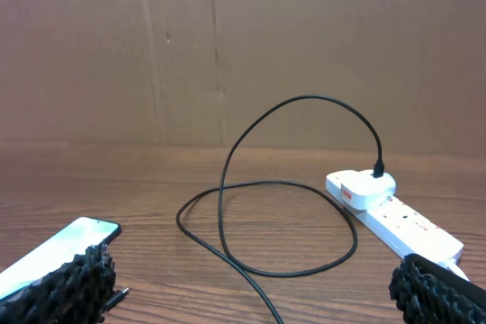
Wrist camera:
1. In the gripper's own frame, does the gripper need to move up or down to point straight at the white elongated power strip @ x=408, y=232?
down
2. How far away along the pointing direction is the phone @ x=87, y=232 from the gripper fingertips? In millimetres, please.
236
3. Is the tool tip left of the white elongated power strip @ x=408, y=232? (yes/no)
yes
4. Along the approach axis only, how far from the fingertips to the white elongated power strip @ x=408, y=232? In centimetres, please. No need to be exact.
20
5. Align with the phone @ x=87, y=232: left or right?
left
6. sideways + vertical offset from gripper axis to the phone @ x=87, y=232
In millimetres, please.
left by 230, then down by 174
